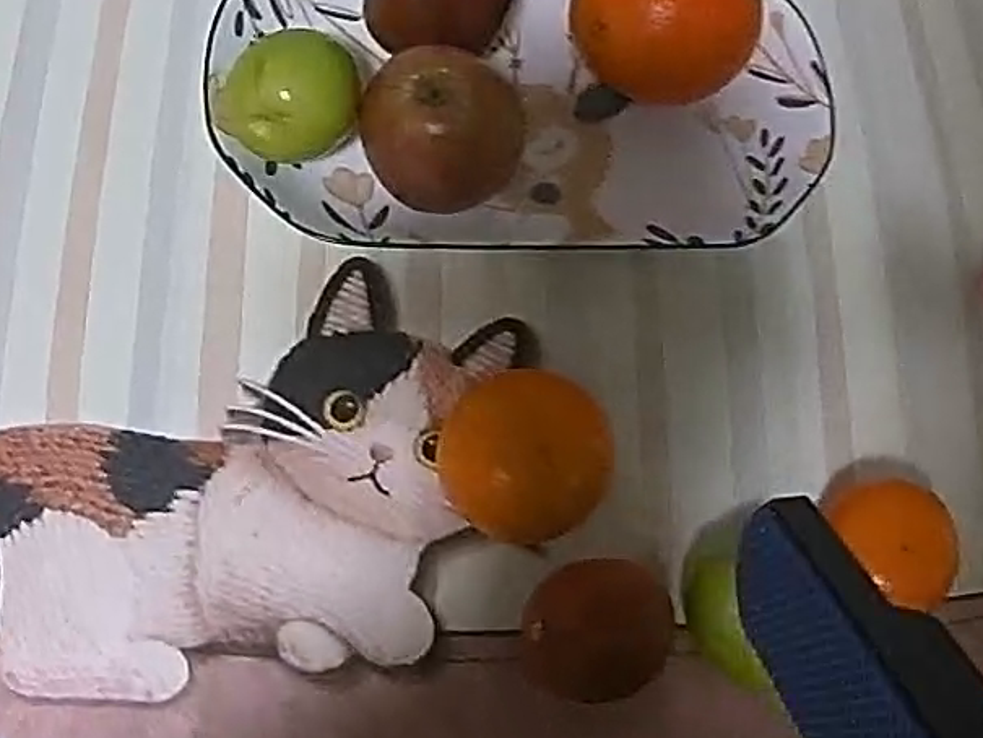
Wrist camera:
the dark red apple located at column 439, row 122 width estimate: 63 mm
measured distance the oval floral ceramic plate located at column 710, row 173 to the dark red apple located at column 439, row 122: 138 mm
the green apple located at column 286, row 99 span across: 53 mm
the green apple located at column 286, row 99 depth: 379 mm
